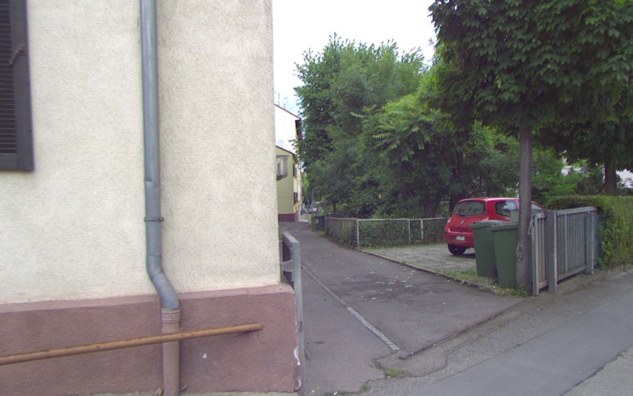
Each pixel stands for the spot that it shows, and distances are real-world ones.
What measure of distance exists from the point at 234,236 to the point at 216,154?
56 centimetres

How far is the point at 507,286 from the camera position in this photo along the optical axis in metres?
7.66

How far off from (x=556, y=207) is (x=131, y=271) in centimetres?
809

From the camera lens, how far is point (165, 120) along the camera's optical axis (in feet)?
11.0

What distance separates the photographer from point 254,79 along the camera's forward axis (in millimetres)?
3436

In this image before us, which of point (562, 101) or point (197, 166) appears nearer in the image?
point (197, 166)

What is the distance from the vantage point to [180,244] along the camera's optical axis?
334 cm

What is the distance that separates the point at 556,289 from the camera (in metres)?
7.29

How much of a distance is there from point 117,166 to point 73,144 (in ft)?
1.01

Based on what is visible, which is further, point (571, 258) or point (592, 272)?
point (592, 272)

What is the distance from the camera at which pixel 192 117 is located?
3.37 metres

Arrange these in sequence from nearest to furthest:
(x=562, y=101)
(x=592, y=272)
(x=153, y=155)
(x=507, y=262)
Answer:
1. (x=153, y=155)
2. (x=562, y=101)
3. (x=507, y=262)
4. (x=592, y=272)

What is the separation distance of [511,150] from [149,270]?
16575 mm

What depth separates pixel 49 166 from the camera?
3.23m

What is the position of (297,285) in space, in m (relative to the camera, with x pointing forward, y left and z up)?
(9.11, 0.36, -1.60)

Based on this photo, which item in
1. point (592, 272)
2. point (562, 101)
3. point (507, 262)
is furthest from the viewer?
point (592, 272)

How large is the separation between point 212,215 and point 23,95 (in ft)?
4.51

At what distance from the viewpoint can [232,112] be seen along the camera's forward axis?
11.2 ft

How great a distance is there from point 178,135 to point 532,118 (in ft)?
17.8

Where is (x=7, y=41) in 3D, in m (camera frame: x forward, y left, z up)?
(3.12, 1.95, 0.95)

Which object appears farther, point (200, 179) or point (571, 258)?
point (571, 258)

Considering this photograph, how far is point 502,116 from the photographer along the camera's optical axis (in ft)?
22.9

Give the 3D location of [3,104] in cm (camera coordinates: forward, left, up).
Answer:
(308, 196, 56)
